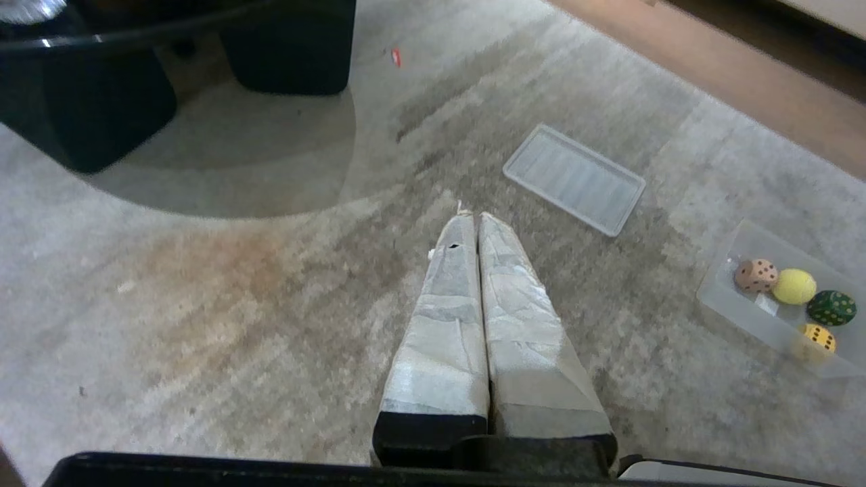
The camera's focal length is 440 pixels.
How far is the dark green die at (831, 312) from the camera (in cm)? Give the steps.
Real span ≈ 6.4 cm
Endpoints: (829, 290), (833, 325)
Apparent span = √((833 − 829)² + (325 − 290)²) = 35 px
Depth = focal length × real span / apparent span = 440 × 6.4 / 35 = 80.5 cm
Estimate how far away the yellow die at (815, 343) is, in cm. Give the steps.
Real span ≈ 6.7 cm
Endpoints: (810, 363), (821, 326)
Apparent span = √((821 − 810)² + (363 − 326)²) = 39 px
Depth = focal length × real span / apparent span = 440 × 6.7 / 39 = 75.6 cm
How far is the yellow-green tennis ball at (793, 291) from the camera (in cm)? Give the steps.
Real span ≈ 6.6 cm
Endpoints: (789, 303), (803, 270)
Apparent span = √((803 − 789)² + (303 − 270)²) = 36 px
Depth = focal length × real span / apparent span = 440 × 6.6 / 36 = 80.7 cm
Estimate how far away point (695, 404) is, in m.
0.719
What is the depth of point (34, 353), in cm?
66.5
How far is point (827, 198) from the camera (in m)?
0.986
